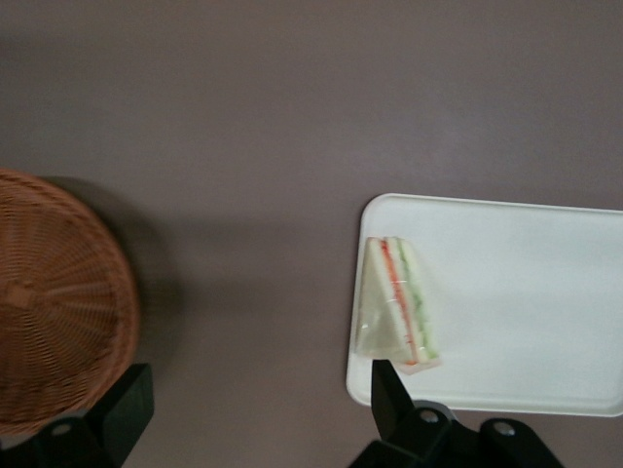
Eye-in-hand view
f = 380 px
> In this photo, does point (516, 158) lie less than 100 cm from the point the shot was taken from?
Yes.
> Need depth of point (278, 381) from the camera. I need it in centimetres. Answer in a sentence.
Point (278, 381) sits 47.5 cm from the camera.
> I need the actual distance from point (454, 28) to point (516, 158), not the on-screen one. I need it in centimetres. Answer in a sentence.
A string stretched from point (454, 28) to point (516, 158) would measure 16.3 cm.
